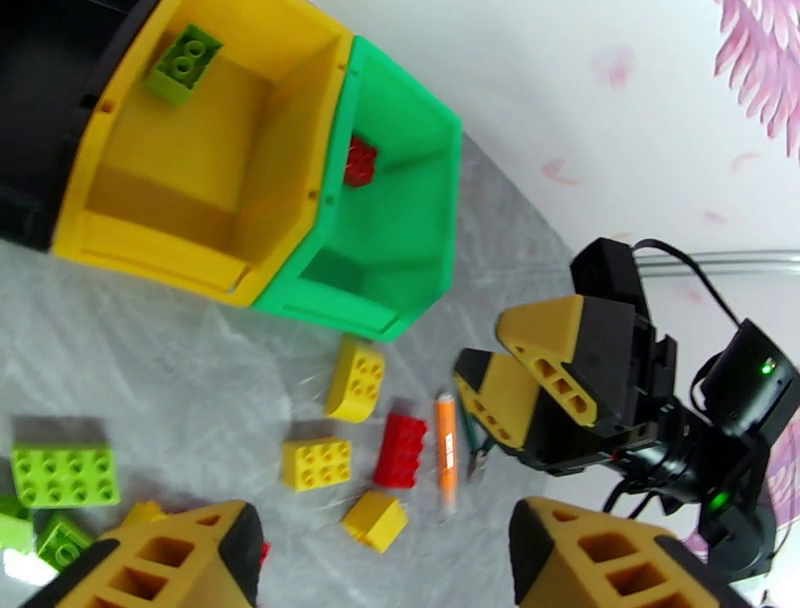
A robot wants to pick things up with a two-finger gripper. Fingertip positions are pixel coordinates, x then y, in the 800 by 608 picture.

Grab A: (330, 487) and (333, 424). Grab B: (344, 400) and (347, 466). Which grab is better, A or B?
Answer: A

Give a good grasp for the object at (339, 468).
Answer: [[311, 425], [312, 494]]

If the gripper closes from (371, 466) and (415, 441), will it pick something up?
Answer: Yes

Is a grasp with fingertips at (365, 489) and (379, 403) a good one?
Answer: No

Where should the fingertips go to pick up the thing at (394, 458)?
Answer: [[392, 490], [410, 410]]

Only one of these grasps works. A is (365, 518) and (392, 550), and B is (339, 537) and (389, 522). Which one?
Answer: B

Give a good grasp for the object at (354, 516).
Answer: [[339, 541], [391, 491]]

